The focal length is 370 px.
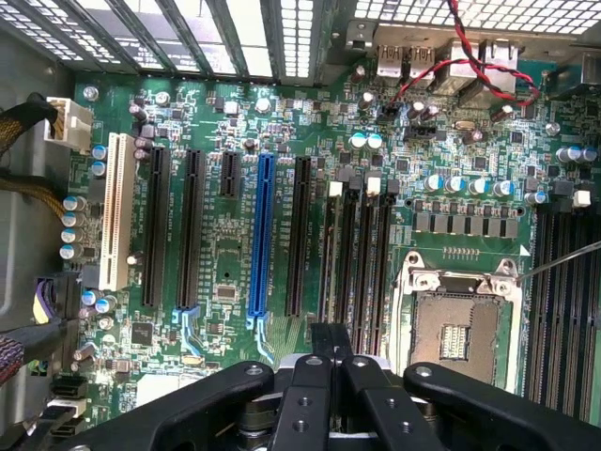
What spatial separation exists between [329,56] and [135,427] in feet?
0.663

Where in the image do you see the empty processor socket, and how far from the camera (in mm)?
[455,328], 215 mm

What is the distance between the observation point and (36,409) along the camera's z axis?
207mm

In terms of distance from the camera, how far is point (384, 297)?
21.2cm

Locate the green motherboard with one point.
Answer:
(226, 282)

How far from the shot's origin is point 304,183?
205 millimetres

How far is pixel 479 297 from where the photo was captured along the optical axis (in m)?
0.214

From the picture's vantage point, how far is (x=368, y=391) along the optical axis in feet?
0.300

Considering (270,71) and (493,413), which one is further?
(270,71)

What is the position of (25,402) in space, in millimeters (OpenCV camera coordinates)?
(-153, 96, 204)

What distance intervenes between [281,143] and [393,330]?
0.127 metres

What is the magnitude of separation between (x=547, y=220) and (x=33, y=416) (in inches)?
12.43

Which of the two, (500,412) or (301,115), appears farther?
(301,115)

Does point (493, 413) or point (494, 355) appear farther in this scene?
point (494, 355)

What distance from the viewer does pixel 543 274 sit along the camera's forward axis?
21.3cm

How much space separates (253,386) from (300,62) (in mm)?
152

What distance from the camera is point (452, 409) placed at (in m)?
0.095

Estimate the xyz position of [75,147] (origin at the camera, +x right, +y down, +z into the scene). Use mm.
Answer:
(-124, -46, 203)

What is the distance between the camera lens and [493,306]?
0.215 meters
